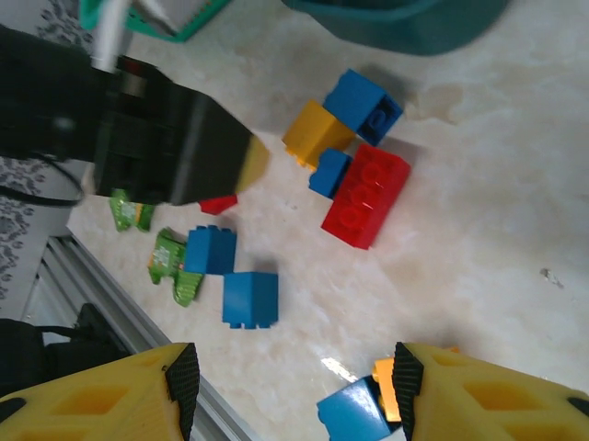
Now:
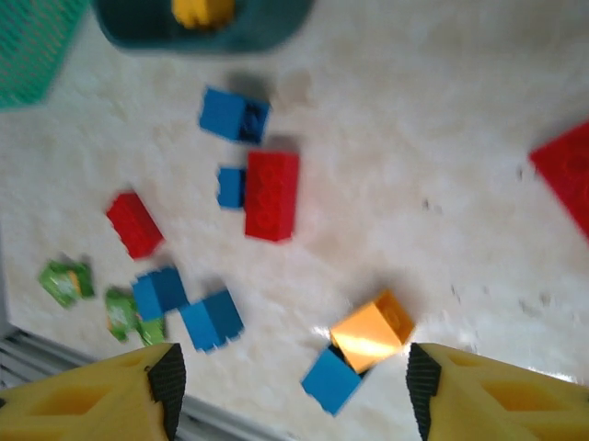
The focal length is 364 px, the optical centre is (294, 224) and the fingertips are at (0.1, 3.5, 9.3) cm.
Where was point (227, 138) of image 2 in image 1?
[346, 125]
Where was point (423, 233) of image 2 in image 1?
[528, 303]
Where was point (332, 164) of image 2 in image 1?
[447, 190]
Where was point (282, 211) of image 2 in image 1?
[371, 217]
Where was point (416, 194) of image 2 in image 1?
[537, 256]
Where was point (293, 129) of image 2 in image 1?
[418, 140]
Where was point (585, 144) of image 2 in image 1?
out of view
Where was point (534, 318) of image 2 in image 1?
out of view
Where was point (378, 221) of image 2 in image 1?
[477, 269]
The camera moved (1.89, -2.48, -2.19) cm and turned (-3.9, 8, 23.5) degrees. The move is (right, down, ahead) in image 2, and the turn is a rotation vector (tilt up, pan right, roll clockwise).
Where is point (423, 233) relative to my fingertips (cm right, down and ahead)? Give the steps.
Match in image 1: (528, 303)
Lens distortion: small
With the camera's turn undone = (528, 303) rotated by (3.9, -8, -23.5) degrees = (468, 191)
Disparity in x = 468 - 423 = 45 px
Pixels from centre = 468 - 294 = 174 px
Depth = (focal length × move right - pixels from centre × move ahead) / disparity = (364 × 1.89 - 174 × (-2.19)) / 45 = (687.96 - (-381.06)) / 45 = 1069.02 / 45 = 23.8 cm
Right of the camera = (x - centre x) × depth / focal length = (423 - 294) × 23.8 / 364 = 8.4 cm
Down from the camera = (y - centre y) × depth / focal length = (233 - 224) × 23.8 / 364 = 0.6 cm
From the fingertips = (right, down, depth) - fingertips = (8.4, 0.6, 23.8) - (0.1, 3.5, 9.3) = (8.3, -2.9, 14.5) cm
Would the fingertips close on that exact spot? no
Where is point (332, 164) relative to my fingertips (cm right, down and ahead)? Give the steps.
Match in image 1: (447, 190)
Lens distortion: small
With the camera's turn undone = (447, 190) rotated by (3.9, -8, -23.5) degrees = (363, 121)
Disparity in y = 121 - 164 = -43 px
Pixels from centre = 121 - 224 = -103 px
Depth = (focal length × move down - pixels from centre × move ahead) / disparity = (364 × (-2.48) - (-103) × (-2.19)) / (-43) = (-902.72 - 225.57) / (-43) = -1128.29 / (-43) = 26.2 cm
Right of the camera = (x - centre x) × depth / focal length = (332 - 294) × 26.2 / 364 = 2.7 cm
Down from the camera = (y - centre y) × depth / focal length = (164 - 224) × 26.2 / 364 = -4.3 cm
From the fingertips = (right, down, depth) - fingertips = (2.7, -4.3, 26.2) - (0.1, 3.5, 9.3) = (2.6, -7.8, 16.9) cm
Would the fingertips close on that exact spot? no
